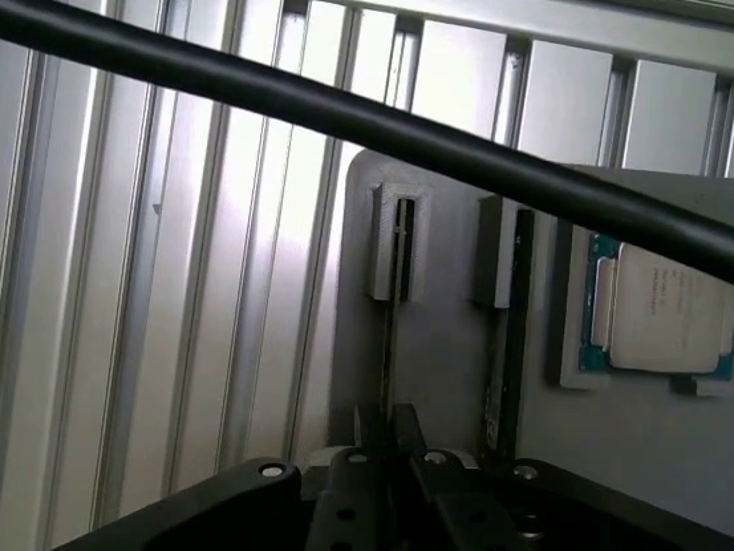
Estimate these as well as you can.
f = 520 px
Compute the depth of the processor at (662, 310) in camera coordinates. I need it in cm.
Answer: 17.1 cm.
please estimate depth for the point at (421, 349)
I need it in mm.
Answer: 177 mm.
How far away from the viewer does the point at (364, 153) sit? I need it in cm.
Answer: 17.6 cm.
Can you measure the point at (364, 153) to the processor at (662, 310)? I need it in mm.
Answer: 110 mm.
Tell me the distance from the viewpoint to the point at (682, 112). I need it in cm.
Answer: 19.4 cm.
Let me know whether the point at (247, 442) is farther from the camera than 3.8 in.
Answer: Yep.
